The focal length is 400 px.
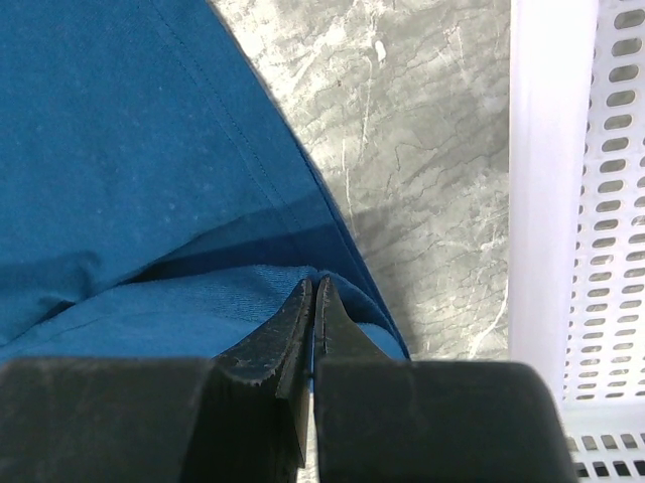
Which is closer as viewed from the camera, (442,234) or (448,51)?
(448,51)

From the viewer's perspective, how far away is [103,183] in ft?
0.657

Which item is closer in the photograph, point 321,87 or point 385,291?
point 321,87

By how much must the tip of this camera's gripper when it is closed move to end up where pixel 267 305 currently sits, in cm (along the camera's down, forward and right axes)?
(1.4, 4.9, -2.6)

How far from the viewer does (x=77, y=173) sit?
7.84 inches

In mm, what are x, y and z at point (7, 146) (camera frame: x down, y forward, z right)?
(-47, 196, -162)

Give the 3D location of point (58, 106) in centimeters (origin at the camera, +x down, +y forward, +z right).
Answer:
(-6.3, 18.5, -12.8)

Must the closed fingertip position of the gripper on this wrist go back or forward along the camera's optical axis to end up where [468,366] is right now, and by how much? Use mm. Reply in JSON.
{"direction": "back", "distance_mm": 116}

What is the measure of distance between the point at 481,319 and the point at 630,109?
122 mm

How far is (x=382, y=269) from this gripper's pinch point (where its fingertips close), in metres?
0.071

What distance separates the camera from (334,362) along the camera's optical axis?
34mm

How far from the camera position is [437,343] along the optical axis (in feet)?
0.760

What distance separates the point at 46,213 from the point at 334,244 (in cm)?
15.5

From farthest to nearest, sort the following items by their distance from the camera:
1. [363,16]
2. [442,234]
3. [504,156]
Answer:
[442,234], [504,156], [363,16]

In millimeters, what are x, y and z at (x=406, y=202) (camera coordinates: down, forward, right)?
(-18, 193, 37)

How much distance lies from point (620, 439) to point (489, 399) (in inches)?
10.60

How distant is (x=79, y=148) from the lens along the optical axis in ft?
0.634

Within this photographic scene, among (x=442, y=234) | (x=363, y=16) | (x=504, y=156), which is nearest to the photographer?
(x=363, y=16)

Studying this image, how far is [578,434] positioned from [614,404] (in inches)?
1.08

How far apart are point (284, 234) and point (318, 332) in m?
0.114

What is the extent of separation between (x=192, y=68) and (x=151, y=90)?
23mm

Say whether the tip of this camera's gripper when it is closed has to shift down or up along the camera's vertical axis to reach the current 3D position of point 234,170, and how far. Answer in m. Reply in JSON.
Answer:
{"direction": "up", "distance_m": 0.052}

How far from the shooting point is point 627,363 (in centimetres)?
21.8

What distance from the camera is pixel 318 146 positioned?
18.4cm

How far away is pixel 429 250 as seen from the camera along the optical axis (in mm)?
204

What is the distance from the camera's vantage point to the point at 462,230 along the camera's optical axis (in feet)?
0.648

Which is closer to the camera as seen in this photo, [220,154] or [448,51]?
[448,51]
